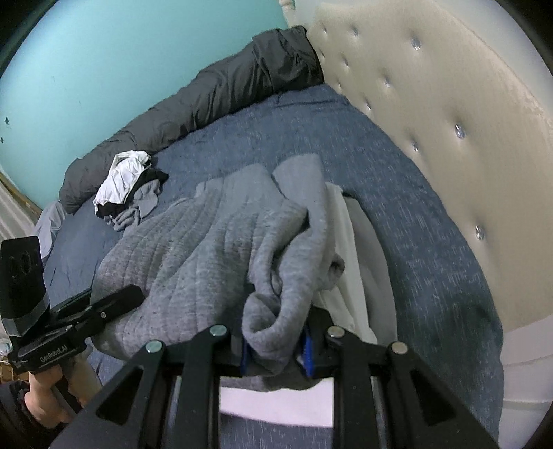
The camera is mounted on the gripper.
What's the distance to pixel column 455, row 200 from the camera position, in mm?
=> It's about 228 millimetres away.
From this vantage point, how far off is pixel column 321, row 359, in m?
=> About 0.063 metres from the camera.
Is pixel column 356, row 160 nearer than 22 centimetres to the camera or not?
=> Nope.
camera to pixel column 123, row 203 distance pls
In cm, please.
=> About 60.1 centimetres.
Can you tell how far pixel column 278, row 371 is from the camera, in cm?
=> It's roughly 7.4 centimetres from the lens.
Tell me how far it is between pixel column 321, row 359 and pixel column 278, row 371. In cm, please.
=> approx 2.2 centimetres
